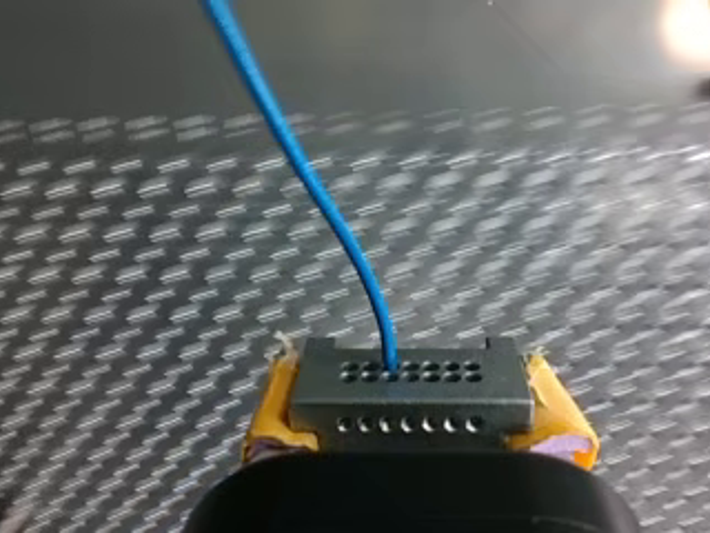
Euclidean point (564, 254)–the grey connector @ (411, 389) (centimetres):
19
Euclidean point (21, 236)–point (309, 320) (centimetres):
13
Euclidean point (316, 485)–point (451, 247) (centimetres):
21
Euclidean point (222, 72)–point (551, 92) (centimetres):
13
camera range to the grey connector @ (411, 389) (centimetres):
11
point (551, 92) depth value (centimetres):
26
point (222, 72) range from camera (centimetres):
27
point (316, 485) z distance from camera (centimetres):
8
